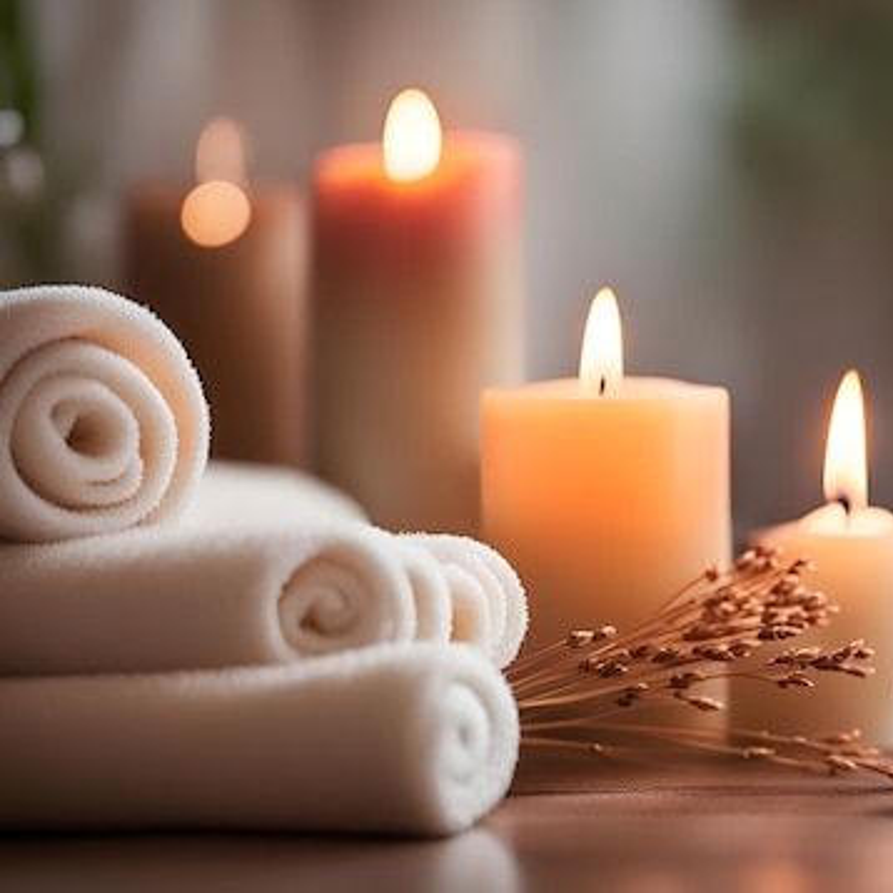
The true width of the candle @ 412,315 is 6.7 centimetres.
The real-world length of the candle @ 412,315 comes to approximately 14.4 centimetres.
